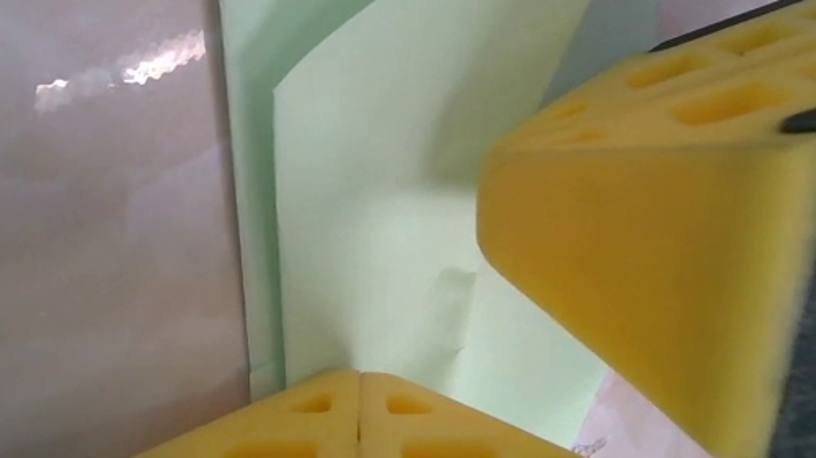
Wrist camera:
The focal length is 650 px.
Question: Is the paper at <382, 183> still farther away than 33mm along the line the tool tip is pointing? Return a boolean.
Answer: False

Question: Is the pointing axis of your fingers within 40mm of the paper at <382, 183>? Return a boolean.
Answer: True

